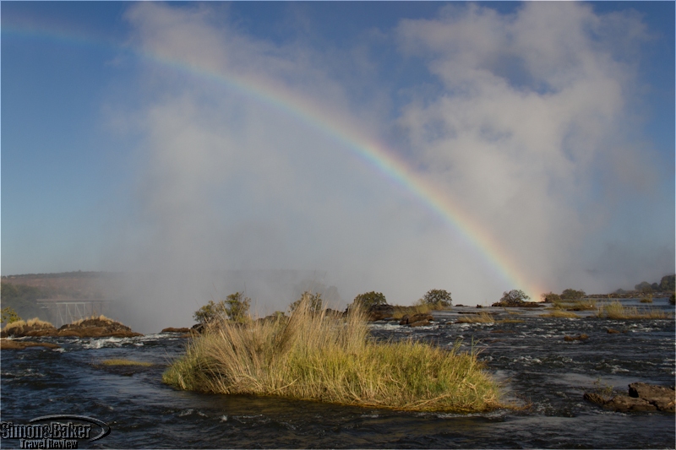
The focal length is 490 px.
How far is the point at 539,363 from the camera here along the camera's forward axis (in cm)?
1371

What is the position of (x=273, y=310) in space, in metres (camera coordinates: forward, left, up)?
(12.65, 1.67, -2.20)

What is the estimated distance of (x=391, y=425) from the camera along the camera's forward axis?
750 centimetres

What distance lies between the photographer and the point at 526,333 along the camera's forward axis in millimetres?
22078

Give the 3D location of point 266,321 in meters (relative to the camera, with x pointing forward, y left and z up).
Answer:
(11.41, 1.66, -2.24)

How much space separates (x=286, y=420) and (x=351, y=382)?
1683 millimetres

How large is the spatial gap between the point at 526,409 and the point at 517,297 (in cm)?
5381

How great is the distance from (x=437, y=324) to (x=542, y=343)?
9859 millimetres

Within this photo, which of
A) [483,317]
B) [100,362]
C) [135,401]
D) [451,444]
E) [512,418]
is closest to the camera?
[451,444]

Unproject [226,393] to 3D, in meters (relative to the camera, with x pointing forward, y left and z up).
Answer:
(10.40, 2.38, -3.57)

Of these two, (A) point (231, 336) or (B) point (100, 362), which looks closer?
(A) point (231, 336)

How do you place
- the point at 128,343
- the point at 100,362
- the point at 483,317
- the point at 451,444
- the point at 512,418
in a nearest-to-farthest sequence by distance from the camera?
the point at 451,444 < the point at 512,418 < the point at 100,362 < the point at 128,343 < the point at 483,317

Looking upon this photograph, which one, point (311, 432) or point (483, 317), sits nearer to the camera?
point (311, 432)

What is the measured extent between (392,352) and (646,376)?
257 inches

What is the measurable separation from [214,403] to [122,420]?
172cm

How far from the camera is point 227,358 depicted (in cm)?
1070

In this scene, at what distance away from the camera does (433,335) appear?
21.8m

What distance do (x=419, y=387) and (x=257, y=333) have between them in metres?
3.81

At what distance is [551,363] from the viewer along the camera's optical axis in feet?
45.0

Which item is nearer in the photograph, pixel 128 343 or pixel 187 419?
pixel 187 419

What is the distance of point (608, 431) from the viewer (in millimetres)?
7160

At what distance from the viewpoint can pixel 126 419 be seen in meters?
8.31

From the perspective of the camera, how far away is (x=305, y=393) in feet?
31.4
